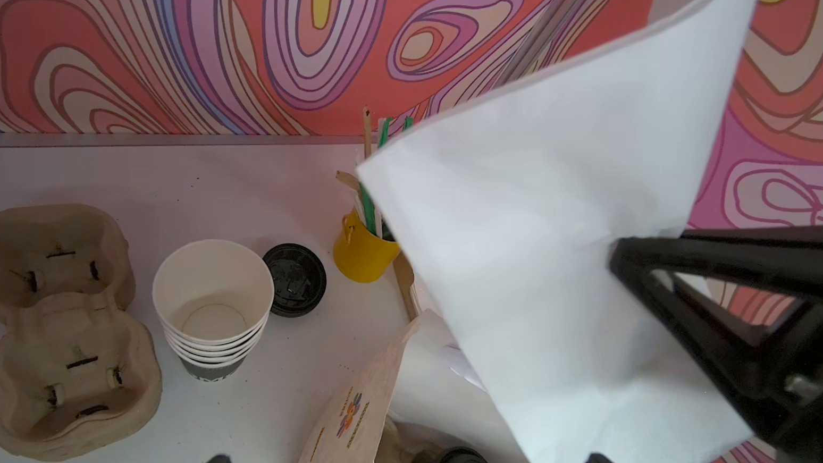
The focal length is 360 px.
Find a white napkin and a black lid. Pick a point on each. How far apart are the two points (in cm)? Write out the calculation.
White napkin: at (509, 190), depth ≈ 11.3 cm
Black lid: at (296, 270), depth ≈ 50.2 cm
Difference across the image ≈ 18.8 cm
Depth difference = 50.2 - 11.3 = 38.9 cm
Distance = √(difference across the image² + depth difference²) = √(18.8² + 38.9²) = 43.2 cm
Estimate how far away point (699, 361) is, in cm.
14.4
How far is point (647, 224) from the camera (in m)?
0.143
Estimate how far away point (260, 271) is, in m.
0.329
